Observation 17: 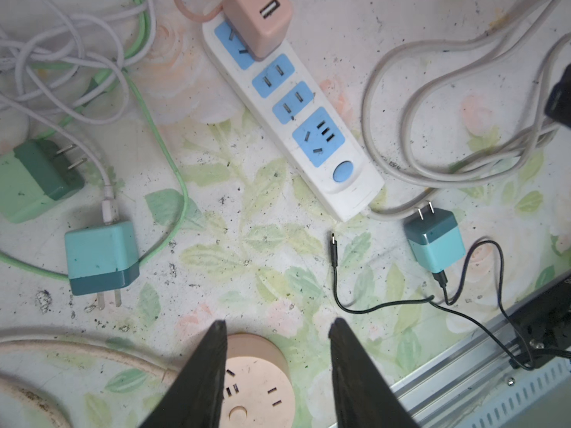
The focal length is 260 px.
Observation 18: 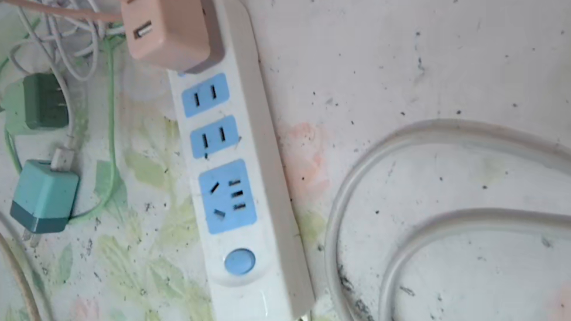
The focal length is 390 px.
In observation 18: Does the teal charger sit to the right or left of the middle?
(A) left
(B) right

(A) left

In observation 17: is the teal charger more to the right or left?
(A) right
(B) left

(A) right

